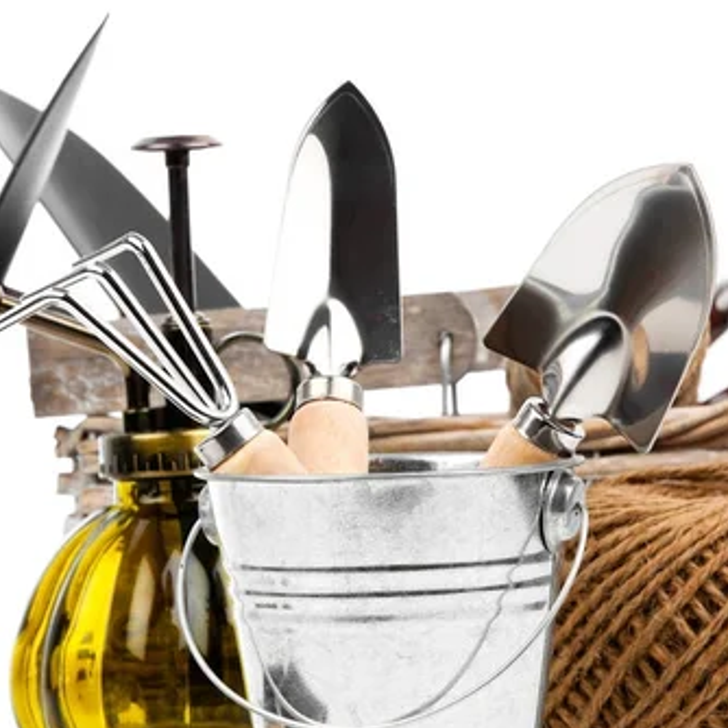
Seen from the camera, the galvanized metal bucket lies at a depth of 0.950 m.
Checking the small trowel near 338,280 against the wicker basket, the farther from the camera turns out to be the wicker basket.
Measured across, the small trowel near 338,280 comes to 0.038 m.
